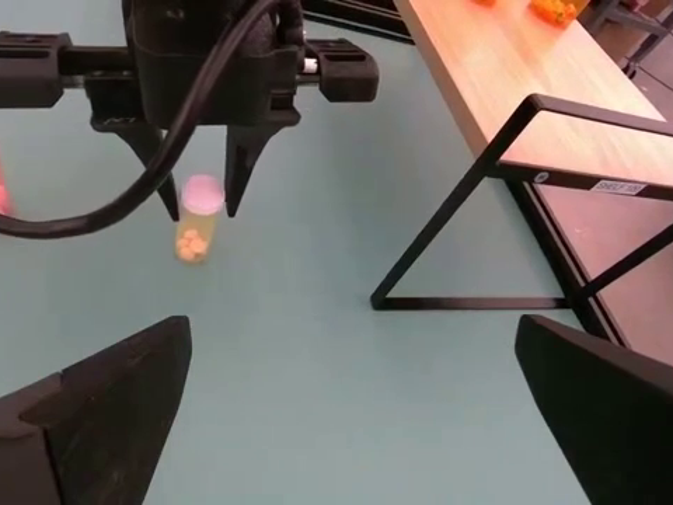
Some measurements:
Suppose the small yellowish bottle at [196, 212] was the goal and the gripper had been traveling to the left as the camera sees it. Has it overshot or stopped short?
Stopped short
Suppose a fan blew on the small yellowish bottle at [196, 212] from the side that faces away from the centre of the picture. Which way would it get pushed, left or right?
Right
